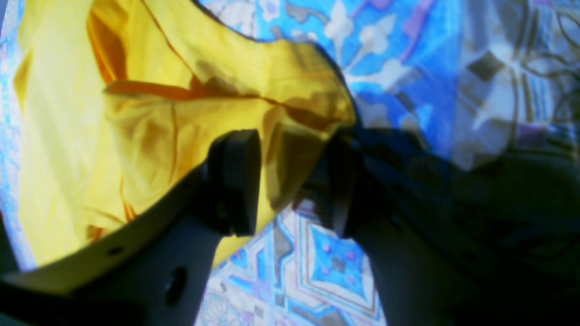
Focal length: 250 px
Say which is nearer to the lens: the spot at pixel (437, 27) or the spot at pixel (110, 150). the spot at pixel (437, 27)
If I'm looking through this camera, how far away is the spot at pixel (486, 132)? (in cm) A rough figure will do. 8 centimeters
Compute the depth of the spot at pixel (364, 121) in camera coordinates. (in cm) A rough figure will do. 10 centimeters
